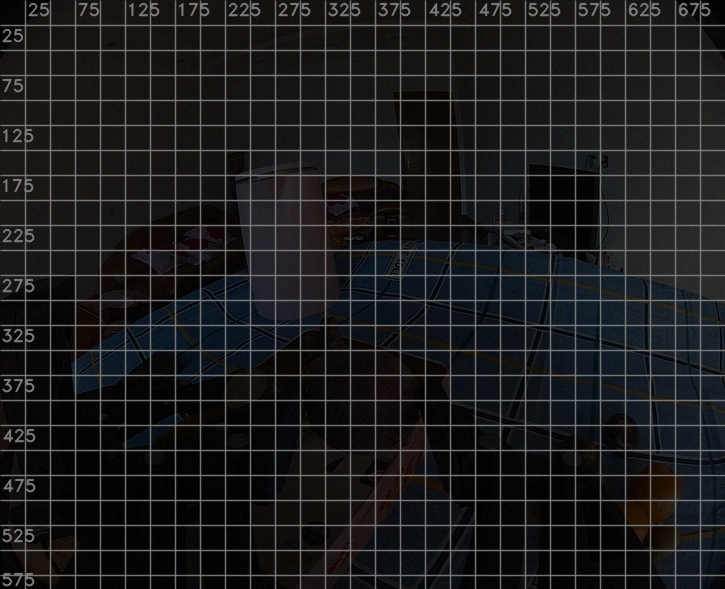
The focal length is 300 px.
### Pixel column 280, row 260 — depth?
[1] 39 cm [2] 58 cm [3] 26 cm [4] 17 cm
[1] 39 cm

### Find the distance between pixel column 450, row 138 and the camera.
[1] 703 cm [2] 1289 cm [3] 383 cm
[3] 383 cm

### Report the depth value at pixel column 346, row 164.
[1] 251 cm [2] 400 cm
[2] 400 cm

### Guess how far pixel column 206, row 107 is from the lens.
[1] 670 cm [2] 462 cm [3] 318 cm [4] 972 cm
[3] 318 cm

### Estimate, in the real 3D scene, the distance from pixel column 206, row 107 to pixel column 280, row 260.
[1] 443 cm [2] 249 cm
[1] 443 cm

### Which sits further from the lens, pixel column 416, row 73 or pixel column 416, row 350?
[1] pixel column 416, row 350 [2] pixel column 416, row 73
[2] pixel column 416, row 73

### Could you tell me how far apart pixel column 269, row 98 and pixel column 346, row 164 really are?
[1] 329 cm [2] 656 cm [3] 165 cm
[3] 165 cm

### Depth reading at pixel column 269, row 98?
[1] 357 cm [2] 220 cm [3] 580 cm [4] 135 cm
[1] 357 cm

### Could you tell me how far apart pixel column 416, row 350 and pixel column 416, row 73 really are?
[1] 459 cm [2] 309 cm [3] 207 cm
[1] 459 cm

